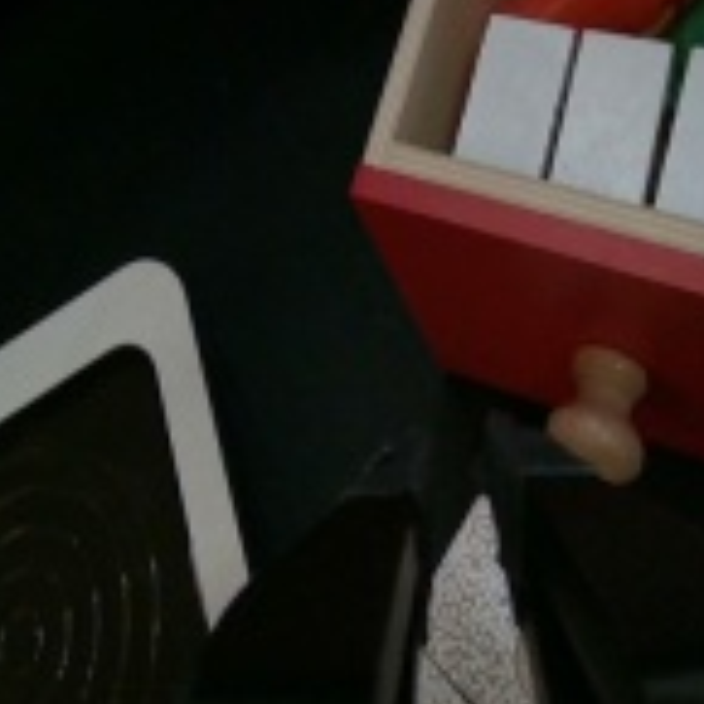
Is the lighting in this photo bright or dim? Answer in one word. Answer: Dim
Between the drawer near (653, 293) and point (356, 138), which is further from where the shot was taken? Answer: Point (356, 138)
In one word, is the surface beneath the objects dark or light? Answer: Dark
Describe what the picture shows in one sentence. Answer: A red-fronted wooden drawer with a round knob holds white blocks, next to a pale-rimmed object with a dark ringed inside, with dark gripper fingers at the bottom.
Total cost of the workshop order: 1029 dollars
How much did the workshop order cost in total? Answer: The workshop order cost 1029 dollars in total.
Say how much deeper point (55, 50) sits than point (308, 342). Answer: 8.1 cm
